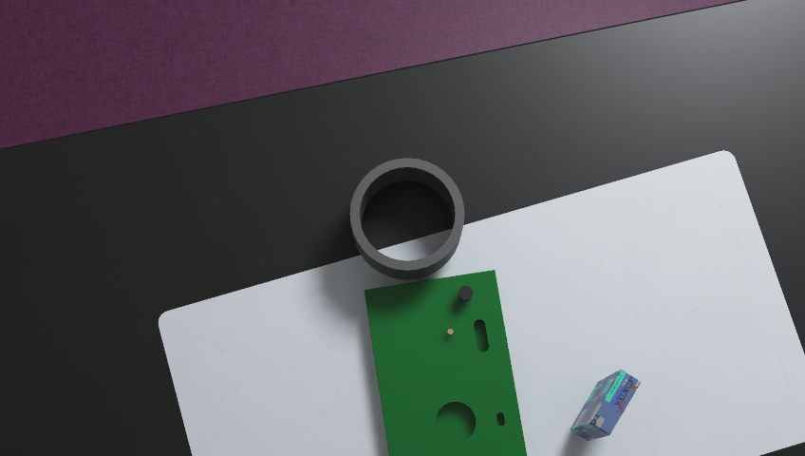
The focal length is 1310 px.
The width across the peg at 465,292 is 1.2 cm.
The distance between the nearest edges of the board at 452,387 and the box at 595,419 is 3.9 cm.
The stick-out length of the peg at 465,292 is 1.3 cm.
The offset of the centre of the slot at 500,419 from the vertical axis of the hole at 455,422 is 3.6 cm.
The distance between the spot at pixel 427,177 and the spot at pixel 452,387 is 17.0 cm.
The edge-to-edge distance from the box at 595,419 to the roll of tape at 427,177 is 15.6 cm.
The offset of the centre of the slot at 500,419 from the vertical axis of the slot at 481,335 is 6.8 cm.
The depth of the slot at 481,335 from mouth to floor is 0.9 cm.
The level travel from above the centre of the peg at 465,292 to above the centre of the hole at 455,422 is 10.2 cm.
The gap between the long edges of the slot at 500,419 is 0.6 cm.
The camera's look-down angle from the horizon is 79°.
